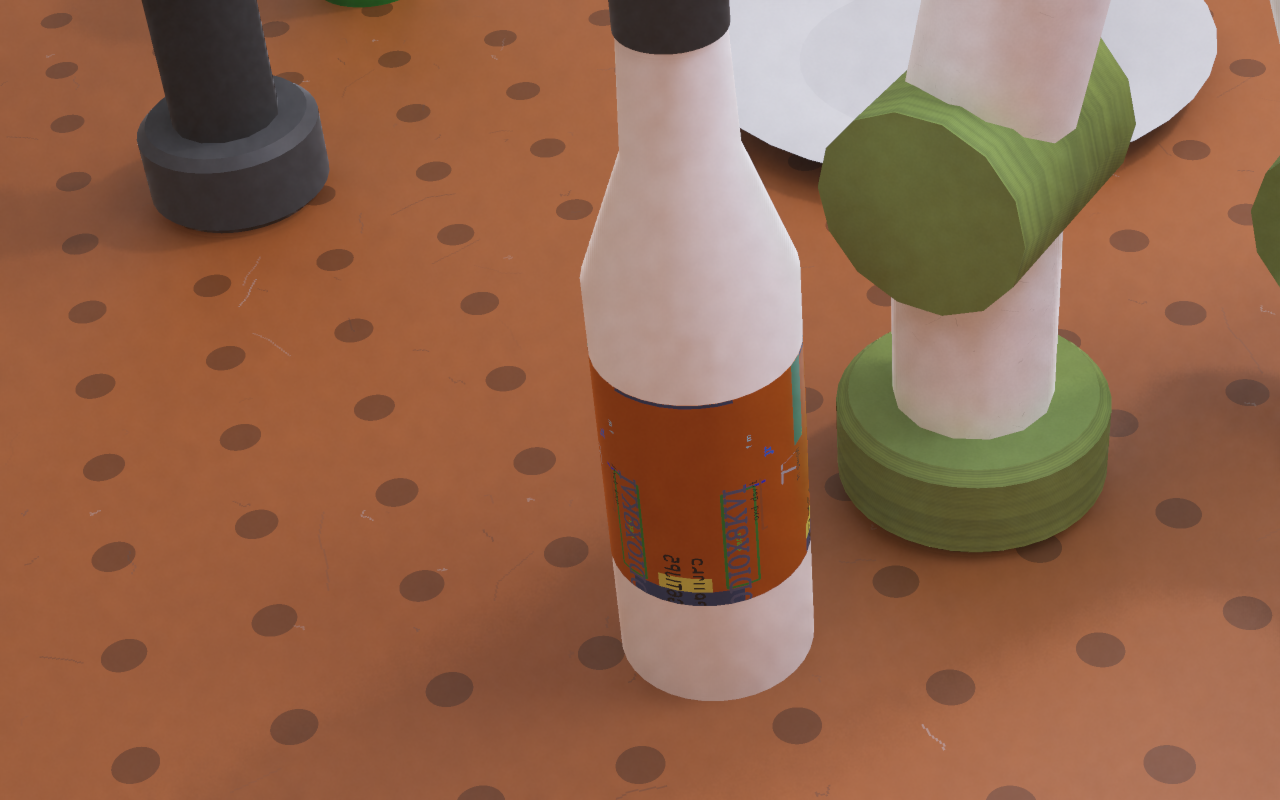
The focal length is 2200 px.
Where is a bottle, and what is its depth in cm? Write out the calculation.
Pixel: (697, 372)
Edges: (588, 353), (803, 344)
Size in pixels = √((803 - 588)² + (353 - 344)²) = 215 px
True size ≈ 5.9 cm
Depth = focal length · true size / size in pixels = 2200 · 5.9 / 215 = 60.4 cm
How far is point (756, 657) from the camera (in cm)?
65.4
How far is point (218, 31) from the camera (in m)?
0.837
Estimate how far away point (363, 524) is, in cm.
73.7
